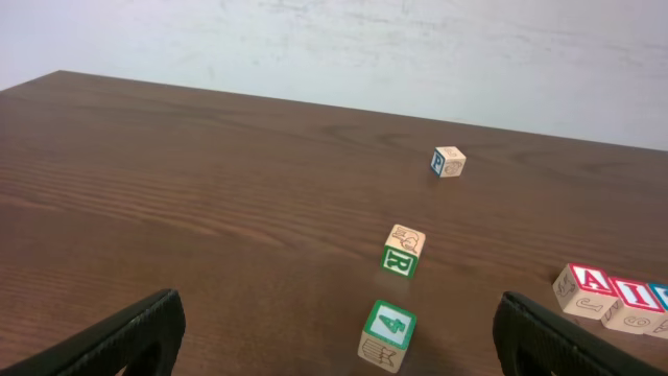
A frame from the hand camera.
Point (x=541, y=146) or point (x=196, y=349), farther from camera? Reply in plain English.
Answer:
Point (x=541, y=146) is further away.
Estimate the distance from the camera to point (x=309, y=309). In millimeters, please. Reply in plain English.
Answer:
Roughly 264 millimetres from the viewpoint.
Give me the range from the camera to point (x=537, y=350). In millimeters, please. Reply in plain English.
Answer:
76 millimetres or so.
How far is point (x=503, y=101) beyond point (x=249, y=299) as seen from the camera? In millimeters, please. Reply in plain English.
Answer:
Looks like 324 millimetres.
Could you estimate how far point (x=506, y=361) is from the camera? In millimeters, please. Reply in plain English.
Answer:
Estimated at 89 millimetres.
